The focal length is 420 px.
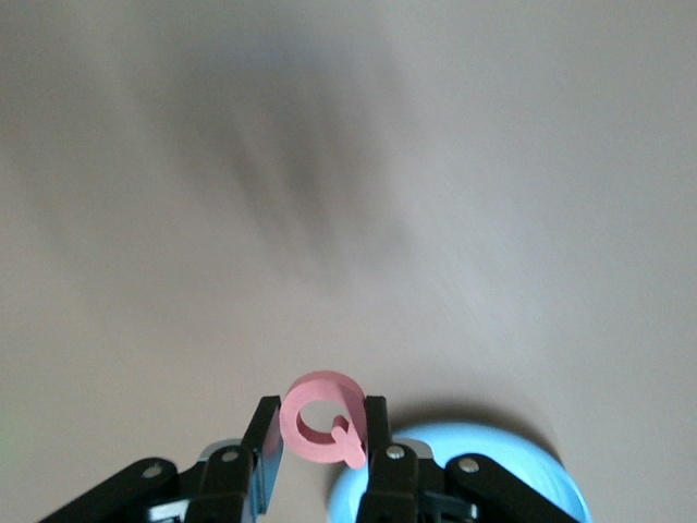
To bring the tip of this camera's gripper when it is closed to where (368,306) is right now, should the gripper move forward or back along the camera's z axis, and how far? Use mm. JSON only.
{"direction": "forward", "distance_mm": 136}

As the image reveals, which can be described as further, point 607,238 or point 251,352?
point 251,352

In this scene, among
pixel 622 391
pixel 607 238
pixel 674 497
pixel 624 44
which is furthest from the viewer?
pixel 674 497

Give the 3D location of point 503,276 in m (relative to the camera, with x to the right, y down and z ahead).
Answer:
(0.104, 0.009, 0.286)

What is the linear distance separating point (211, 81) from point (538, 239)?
235mm

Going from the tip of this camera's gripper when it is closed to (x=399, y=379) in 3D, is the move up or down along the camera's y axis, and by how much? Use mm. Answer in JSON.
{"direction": "down", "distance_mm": 27}

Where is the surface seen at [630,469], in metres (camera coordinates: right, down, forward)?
(0.214, 0.158, 0.320)

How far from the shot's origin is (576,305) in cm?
28.8

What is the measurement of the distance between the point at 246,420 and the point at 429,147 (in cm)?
24.7

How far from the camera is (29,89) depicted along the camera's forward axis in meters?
0.275

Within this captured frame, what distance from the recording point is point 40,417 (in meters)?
0.348

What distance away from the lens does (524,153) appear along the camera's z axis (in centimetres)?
26.4

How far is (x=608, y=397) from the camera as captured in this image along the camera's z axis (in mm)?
305

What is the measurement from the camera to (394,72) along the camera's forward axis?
256 mm

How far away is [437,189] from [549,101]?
84 mm

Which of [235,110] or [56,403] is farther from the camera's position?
[56,403]

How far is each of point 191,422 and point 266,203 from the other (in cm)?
19.1

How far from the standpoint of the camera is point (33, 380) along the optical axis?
1.109 ft

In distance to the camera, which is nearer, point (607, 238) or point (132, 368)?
point (607, 238)

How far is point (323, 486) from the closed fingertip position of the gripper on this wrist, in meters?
0.220

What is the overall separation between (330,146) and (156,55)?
12.3 centimetres

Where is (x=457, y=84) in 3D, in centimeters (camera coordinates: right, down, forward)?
(6.5, -10.9, 25.5)

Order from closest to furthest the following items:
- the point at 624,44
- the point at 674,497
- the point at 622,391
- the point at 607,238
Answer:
1. the point at 624,44
2. the point at 607,238
3. the point at 622,391
4. the point at 674,497

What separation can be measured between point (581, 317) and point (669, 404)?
0.098m

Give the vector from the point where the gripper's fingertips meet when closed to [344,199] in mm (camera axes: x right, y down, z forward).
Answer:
(7, -102, 116)

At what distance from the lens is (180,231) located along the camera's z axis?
0.294 meters

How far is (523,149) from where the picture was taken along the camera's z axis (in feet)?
0.863
